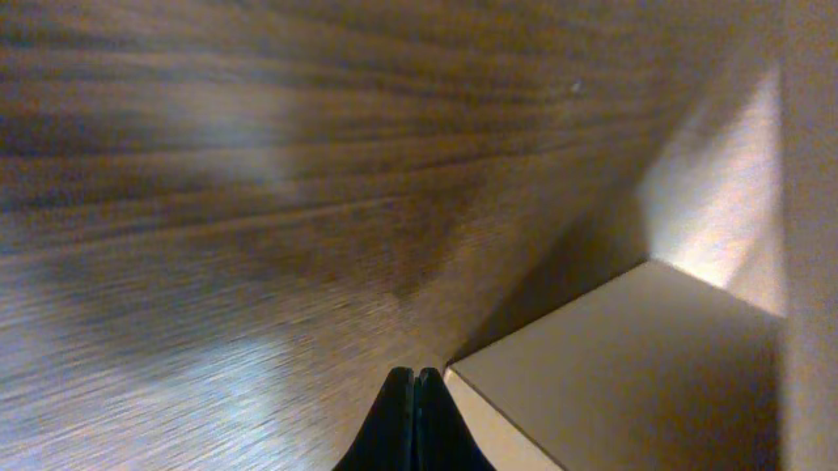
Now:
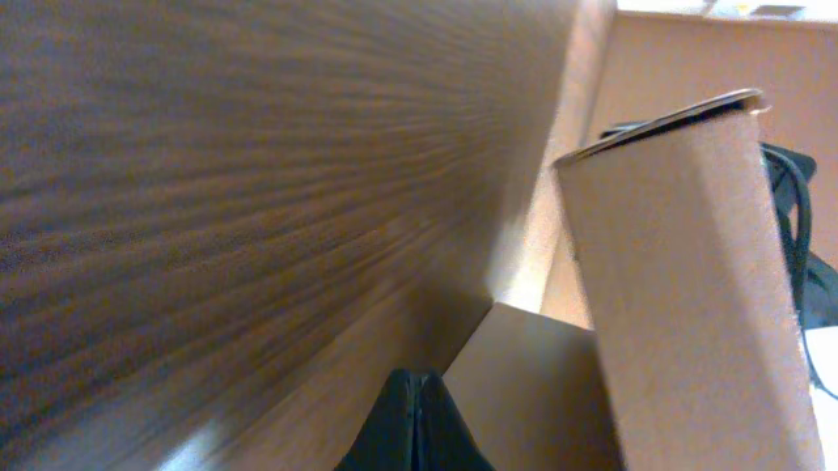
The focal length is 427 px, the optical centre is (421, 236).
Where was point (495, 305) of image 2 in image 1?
[651, 261]
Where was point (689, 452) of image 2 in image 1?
out of view
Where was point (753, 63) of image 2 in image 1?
out of view
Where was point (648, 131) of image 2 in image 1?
moved
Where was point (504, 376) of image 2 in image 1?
[643, 324]
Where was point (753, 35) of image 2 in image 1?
out of view
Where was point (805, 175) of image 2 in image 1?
out of view
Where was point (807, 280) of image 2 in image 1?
out of view
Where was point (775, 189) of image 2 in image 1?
out of view
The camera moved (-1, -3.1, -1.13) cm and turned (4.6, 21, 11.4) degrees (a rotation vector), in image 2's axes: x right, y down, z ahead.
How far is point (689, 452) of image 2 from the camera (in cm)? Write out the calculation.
Match in image 1: out of view, so can't triangulate
Depth by eye: about 13.3 cm
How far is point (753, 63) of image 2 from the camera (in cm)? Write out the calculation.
Match in image 1: out of view, so can't triangulate
Depth by eye: about 80.2 cm
